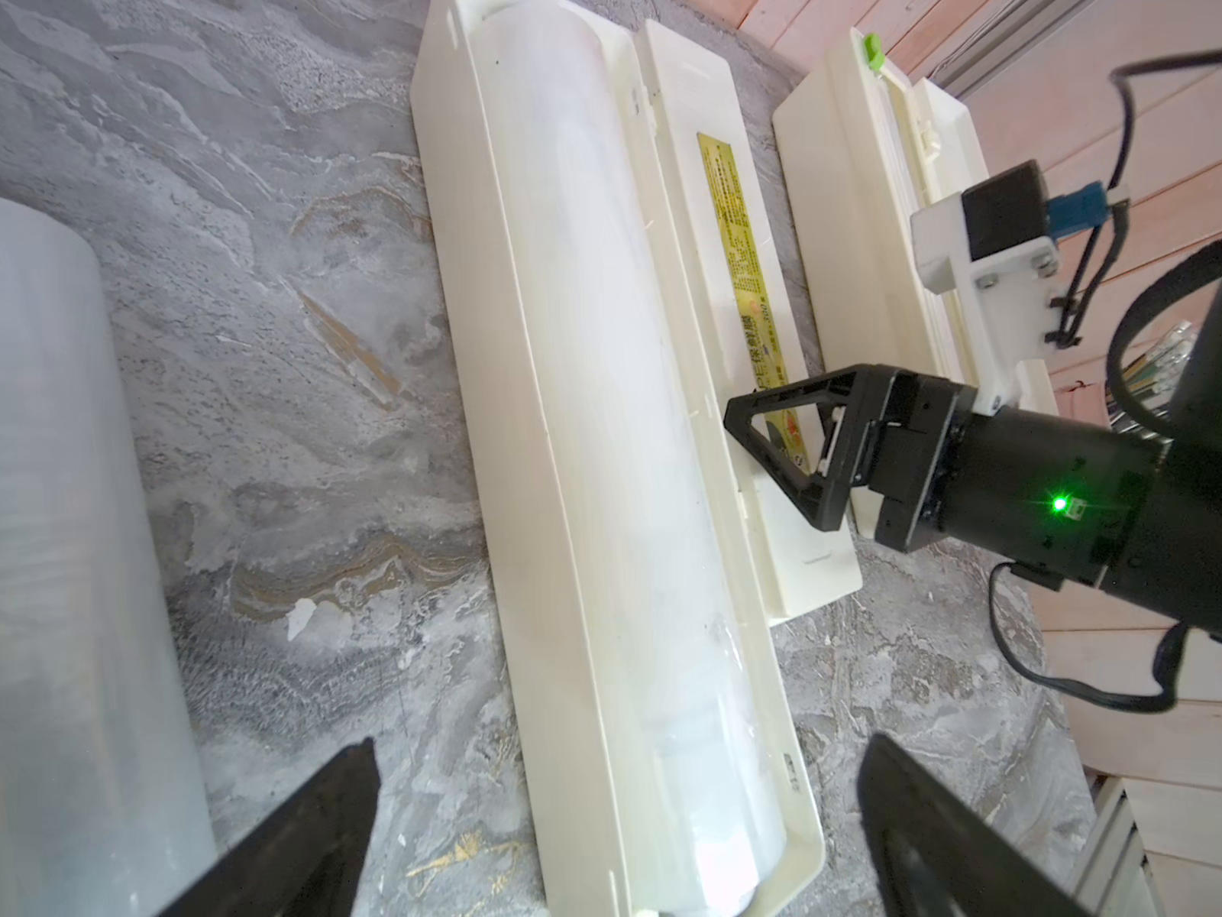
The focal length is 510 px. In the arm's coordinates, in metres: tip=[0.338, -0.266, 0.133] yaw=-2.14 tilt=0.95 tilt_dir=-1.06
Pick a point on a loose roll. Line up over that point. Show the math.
Loose roll: pixel (15, 516)
Spot straight below the gripper: (436, 711)
Error right in the picture: about -0.108 m
Error up in the picture: about 0.045 m
Picture right, in the arm's axes = (cos(yaw), sin(yaw)) = (cos(-2.14), sin(-2.14)) = (-0.539, -0.842)
Picture up, in the arm's axes = (-sin(yaw), cos(yaw)) = (0.842, -0.539)
Move = error right * picture right + error up * picture up = -0.108 * (-0.539, -0.842) + 0.045 * (0.842, -0.539) = (0.096, 0.067) m
Goal = tip + move = (0.338, -0.266) + (0.096, 0.067) = (0.434, -0.199) m
Distance to move = sqrt(0.096^2 + 0.067^2) = 0.117 m
Already lined up (within 0.02 m)? 0.117 >= 0.02, so no
